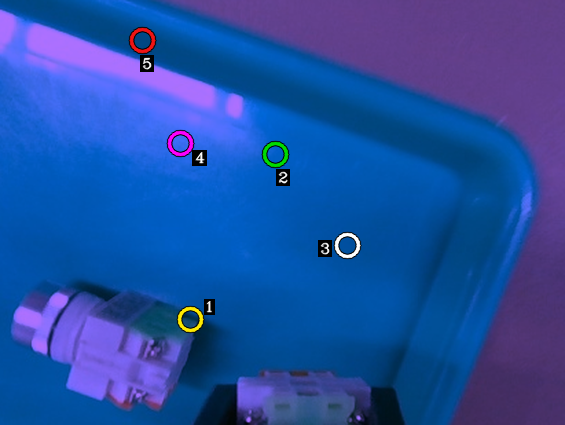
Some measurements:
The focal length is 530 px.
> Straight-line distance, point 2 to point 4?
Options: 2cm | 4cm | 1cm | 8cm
4cm
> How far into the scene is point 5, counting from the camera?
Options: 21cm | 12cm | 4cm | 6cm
21cm
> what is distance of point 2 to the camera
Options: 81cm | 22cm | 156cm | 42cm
22cm
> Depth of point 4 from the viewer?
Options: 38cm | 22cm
22cm
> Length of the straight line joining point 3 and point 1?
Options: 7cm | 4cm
7cm
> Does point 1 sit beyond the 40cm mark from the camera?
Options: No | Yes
No
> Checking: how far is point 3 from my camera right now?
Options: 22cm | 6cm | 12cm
22cm
